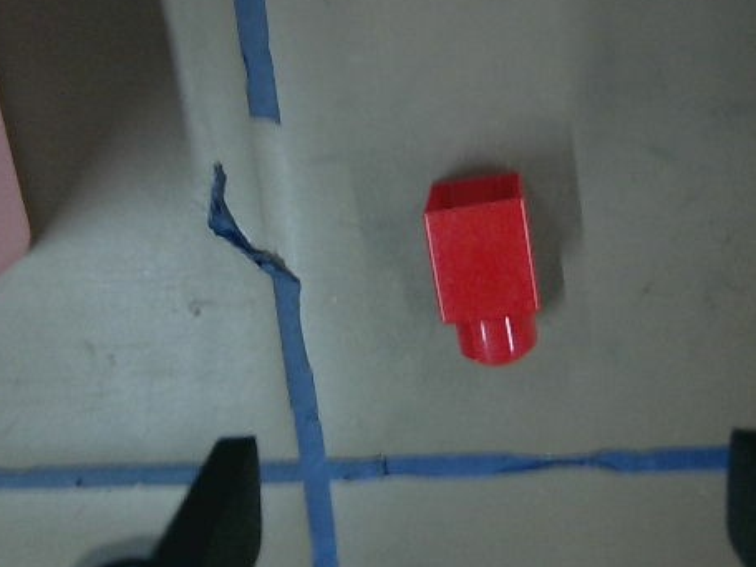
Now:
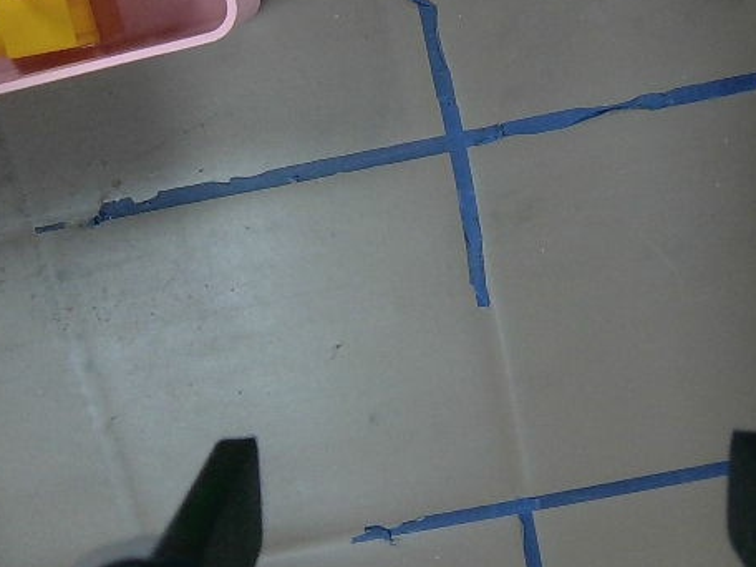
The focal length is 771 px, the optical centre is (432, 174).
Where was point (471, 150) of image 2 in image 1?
[336, 485]
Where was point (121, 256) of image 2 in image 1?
out of view
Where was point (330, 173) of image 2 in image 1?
[127, 484]
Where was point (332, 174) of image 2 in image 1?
[129, 486]
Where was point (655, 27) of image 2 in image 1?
[639, 357]
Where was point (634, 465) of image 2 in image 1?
out of view
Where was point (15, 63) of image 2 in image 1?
out of view
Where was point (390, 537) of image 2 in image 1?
out of view
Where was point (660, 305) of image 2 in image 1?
out of view
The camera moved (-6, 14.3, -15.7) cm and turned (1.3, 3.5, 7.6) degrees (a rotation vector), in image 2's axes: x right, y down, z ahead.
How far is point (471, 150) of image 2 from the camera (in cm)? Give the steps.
Match in image 1: (336, 485)
Lens distortion: small
With the camera's turn undone = (336, 485) rotated by (-1.3, -3.5, -7.6) degrees = (331, 521)
Shift in y = 521 - 150 = 371 px
Pixels from centre = 521 - 174 = 347 px
Depth = (focal length * move down - pixels from centre * move ahead) / shift = (771 * 14.3 - 347 * (-15.7)) / 371 = (11025.3 - (-5447.9)) / 371 = 16473.2 / 371 = 44.4 cm
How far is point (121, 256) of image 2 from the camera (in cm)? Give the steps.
Match in image 1: out of view, so can't triangulate
Depth: about 45.3 cm
